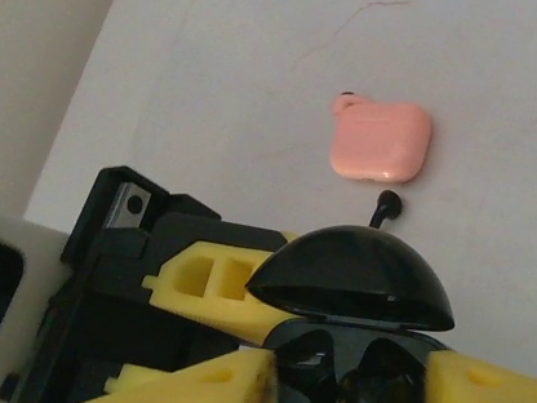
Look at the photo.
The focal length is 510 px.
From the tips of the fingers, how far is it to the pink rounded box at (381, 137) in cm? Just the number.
19.3
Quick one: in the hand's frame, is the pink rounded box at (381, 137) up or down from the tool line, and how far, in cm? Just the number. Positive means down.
2.4
